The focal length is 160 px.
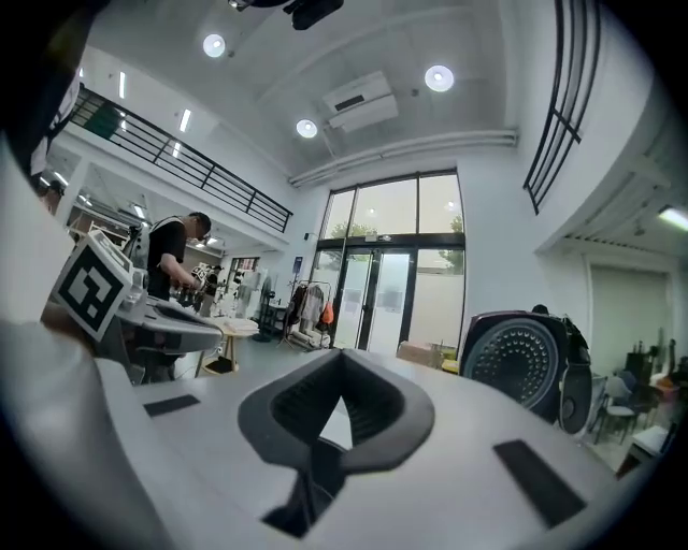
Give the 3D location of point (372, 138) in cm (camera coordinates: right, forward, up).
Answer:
(74.0, 357.9, 358.0)

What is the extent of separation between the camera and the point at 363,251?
11.974 feet

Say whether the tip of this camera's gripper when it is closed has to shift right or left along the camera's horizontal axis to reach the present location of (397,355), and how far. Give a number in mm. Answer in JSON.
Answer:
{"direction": "right", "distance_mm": 806}

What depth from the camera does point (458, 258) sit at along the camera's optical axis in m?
2.587

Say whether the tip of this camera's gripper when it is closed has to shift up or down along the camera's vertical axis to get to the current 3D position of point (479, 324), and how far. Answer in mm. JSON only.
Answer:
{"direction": "down", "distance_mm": 59}

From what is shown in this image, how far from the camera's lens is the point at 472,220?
93.51 inches

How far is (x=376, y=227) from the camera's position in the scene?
142.63 inches

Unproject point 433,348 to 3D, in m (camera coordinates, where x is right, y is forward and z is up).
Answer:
(1.437, 2.294, -1.236)

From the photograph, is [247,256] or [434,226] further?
[247,256]

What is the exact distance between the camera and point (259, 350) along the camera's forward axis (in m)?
2.640

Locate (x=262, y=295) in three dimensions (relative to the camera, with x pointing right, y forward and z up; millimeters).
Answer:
(-1901, 3526, -554)

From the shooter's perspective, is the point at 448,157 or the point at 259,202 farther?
the point at 259,202

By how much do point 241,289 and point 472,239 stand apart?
5.949 m

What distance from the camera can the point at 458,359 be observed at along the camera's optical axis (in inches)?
82.00

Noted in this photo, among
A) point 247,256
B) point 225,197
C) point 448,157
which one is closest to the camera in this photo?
point 448,157

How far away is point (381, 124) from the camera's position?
3103 mm

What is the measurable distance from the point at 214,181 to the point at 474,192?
5552 millimetres

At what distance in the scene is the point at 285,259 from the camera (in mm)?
4524

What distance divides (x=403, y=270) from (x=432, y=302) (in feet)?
2.694

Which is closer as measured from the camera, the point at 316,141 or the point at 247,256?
the point at 316,141

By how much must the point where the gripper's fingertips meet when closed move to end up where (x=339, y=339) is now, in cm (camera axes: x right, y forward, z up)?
(-11.4, 327.8, -142.7)

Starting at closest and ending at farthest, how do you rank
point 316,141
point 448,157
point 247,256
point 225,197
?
point 448,157 → point 225,197 → point 316,141 → point 247,256

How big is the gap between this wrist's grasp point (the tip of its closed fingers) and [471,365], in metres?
0.366

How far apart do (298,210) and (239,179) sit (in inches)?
76.51

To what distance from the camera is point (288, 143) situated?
13.587 feet

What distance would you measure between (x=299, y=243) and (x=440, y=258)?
3.486m

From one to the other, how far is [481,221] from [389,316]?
2400 mm
